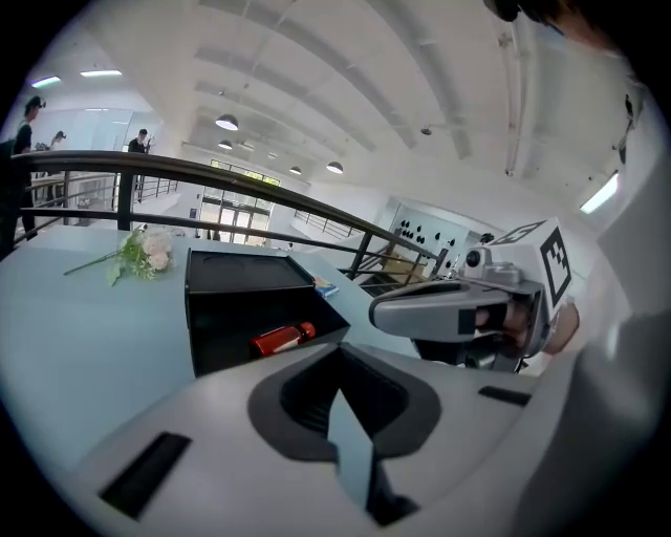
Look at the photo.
(1) How far is the box at 225,336 to the bottle at 281,338, in feet?
Solution: 0.3 feet
(2) How far away from the viewer does the bottle at 281,338 sit, in feet?
Solution: 0.7 feet
(3) How far away from the viewer does the point at 401,174 sit, in feet?
Solution: 13.4 feet
